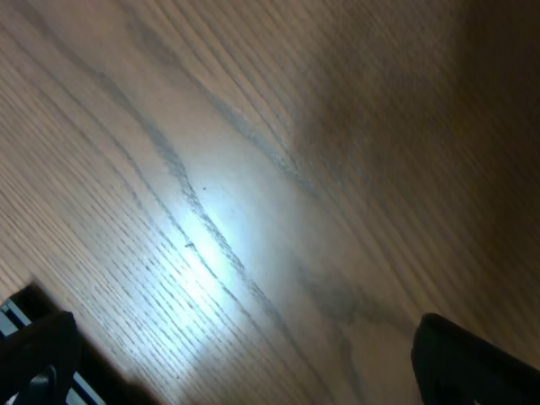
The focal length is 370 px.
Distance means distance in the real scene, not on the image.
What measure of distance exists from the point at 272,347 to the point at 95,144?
0.591 feet

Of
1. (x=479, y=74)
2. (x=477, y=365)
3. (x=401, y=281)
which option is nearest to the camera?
(x=477, y=365)

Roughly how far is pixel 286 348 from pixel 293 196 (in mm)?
104

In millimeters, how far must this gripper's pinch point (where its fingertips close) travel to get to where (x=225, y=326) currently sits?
163

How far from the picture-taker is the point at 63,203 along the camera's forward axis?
0.242 meters

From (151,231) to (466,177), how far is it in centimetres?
19.6

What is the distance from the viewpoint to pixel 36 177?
9.46 inches

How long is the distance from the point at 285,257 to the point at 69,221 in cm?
15.1

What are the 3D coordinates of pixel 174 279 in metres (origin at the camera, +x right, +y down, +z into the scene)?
(-0.065, 0.053, 0.245)

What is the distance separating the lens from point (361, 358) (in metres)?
0.243

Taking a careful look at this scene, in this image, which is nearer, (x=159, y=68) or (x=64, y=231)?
(x=159, y=68)

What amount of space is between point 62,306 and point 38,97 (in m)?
0.149

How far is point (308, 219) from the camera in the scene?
230 mm

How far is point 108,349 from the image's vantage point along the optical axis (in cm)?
26.0

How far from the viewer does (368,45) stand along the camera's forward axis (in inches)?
8.22

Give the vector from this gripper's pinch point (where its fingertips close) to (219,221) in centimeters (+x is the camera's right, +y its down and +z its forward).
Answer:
(-2.4, -2.2, 14.0)

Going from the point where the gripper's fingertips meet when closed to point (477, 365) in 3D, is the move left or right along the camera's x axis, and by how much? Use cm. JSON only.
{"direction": "right", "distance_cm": 4.8}

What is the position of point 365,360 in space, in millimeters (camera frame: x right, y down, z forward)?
(62, 104, 243)

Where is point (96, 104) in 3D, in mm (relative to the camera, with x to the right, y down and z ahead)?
(-113, -64, 228)

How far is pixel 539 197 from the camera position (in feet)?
0.708

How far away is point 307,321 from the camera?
242mm

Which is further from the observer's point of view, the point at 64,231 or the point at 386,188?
the point at 64,231

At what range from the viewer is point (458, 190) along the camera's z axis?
21.9cm

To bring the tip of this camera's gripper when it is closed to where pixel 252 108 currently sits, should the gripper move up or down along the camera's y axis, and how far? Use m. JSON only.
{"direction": "up", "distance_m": 0.091}

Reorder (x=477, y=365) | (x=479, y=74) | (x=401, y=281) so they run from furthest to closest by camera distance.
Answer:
(x=401, y=281) → (x=479, y=74) → (x=477, y=365)

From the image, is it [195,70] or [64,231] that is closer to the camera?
[195,70]

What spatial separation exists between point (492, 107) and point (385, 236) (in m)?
0.092
